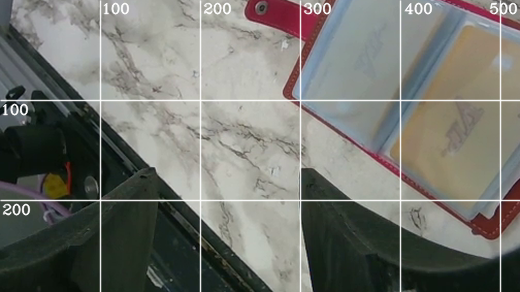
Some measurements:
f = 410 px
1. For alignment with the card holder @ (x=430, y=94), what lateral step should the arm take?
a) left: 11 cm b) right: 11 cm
b
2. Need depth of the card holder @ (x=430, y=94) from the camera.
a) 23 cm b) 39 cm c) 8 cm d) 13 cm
a
